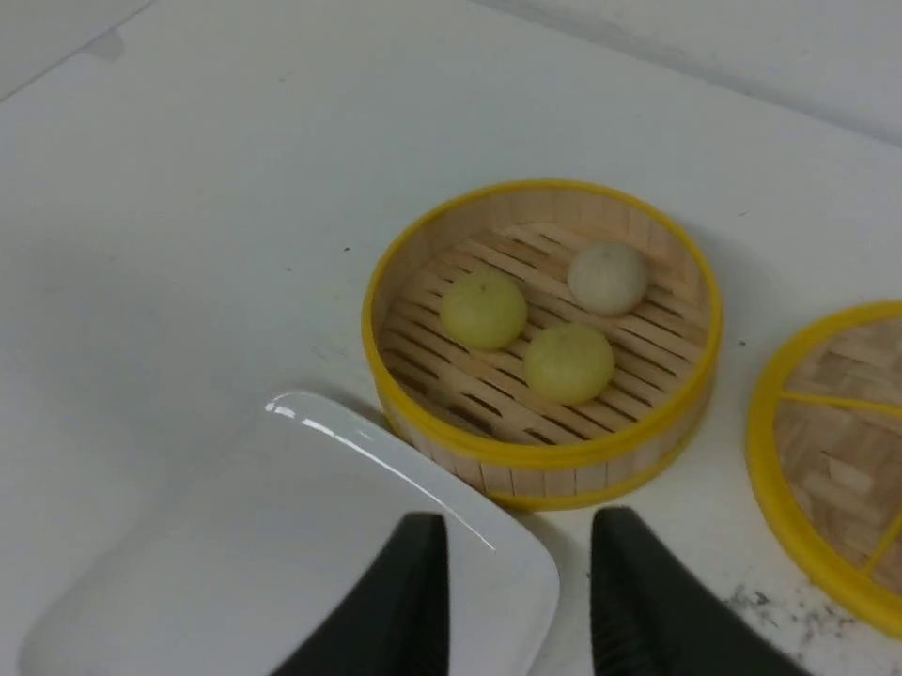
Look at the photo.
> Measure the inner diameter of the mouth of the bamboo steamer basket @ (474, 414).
214 mm
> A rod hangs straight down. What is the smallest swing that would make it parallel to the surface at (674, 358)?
83°
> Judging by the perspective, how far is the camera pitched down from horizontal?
51°
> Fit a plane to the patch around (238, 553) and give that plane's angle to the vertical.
88°
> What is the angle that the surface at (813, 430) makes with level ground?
15°
